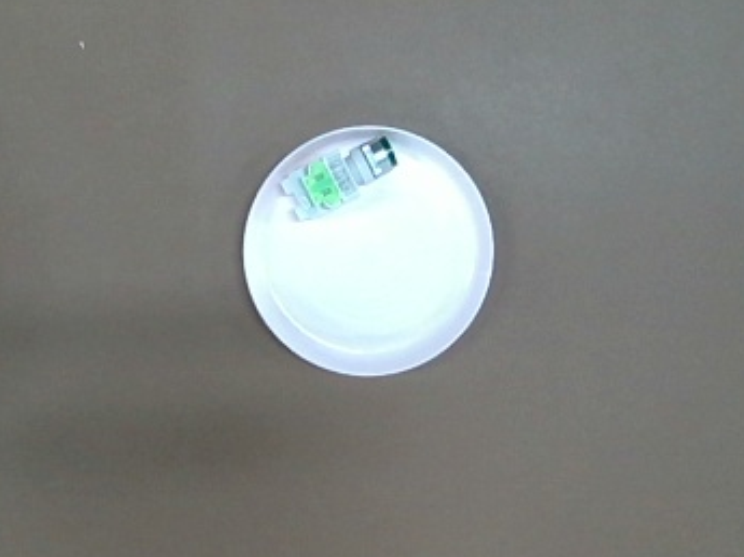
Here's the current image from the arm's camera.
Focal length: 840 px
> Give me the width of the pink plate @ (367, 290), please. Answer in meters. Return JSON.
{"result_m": 0.188}
